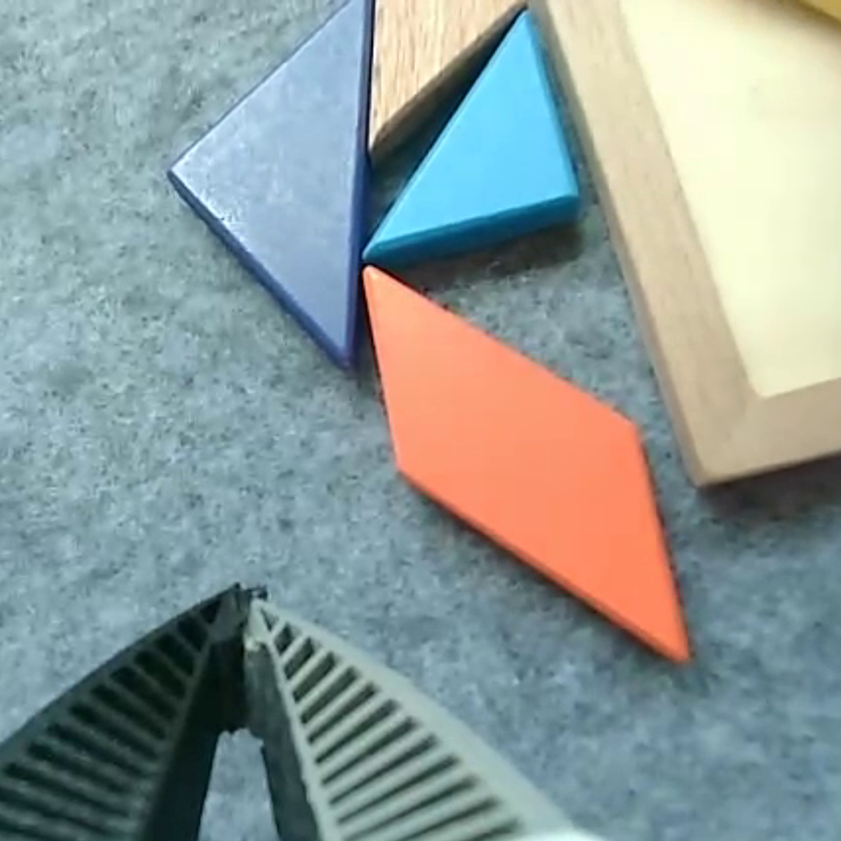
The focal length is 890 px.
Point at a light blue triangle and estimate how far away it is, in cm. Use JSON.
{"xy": [480, 168], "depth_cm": 13.9}
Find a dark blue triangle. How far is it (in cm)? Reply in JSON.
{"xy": [289, 175], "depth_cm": 14.6}
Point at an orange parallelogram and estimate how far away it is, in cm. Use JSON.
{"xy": [521, 456], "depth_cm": 13.1}
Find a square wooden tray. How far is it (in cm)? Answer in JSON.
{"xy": [663, 256], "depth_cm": 13.3}
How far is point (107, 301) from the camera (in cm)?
16.2
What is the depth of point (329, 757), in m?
0.092
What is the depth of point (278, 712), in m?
0.103
